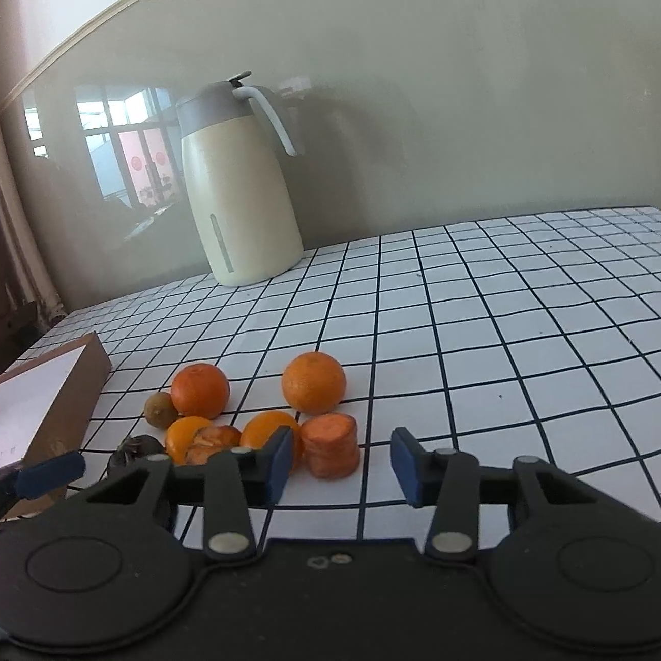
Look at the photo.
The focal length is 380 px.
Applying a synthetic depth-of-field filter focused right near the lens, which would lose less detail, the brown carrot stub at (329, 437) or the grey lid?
The brown carrot stub.
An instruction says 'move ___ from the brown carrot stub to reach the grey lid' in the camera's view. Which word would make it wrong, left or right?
Right.
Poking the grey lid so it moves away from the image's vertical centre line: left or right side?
Right.
